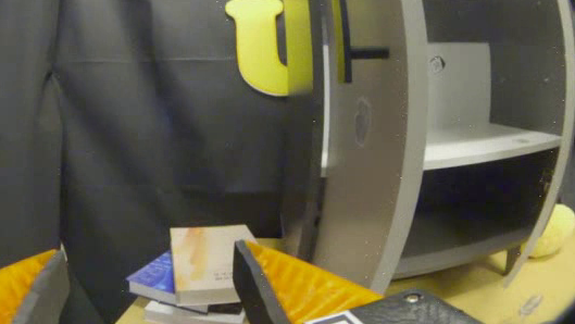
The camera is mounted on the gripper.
Operator: Please determine whether the spot at pixel column 354, row 144 is closer to the camera than the spot at pixel column 386, row 226.
Robot: No.
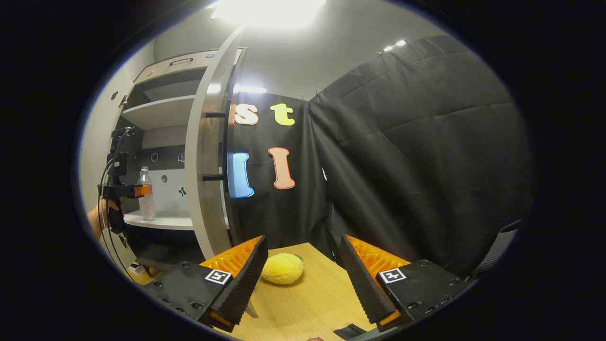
Operator: Please determine whether the spot at pixel column 350, row 165 is closer to the camera than the fuzzy yellow rounded plush at pixel column 282, row 268.
Robot: No.
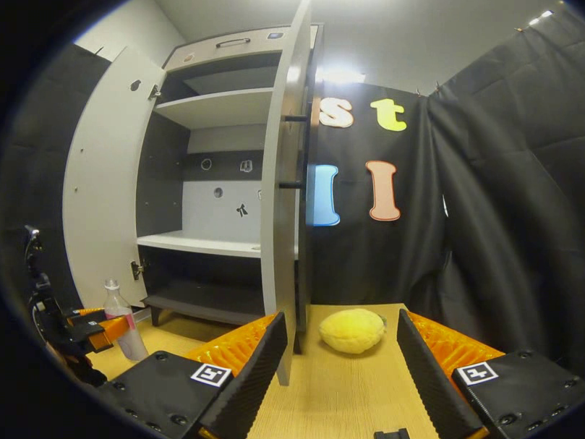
Operator: Please determine whether the yellow plush toy at pixel column 351, row 330 is closer to the camera than the spot at pixel column 453, row 116.
Robot: Yes.
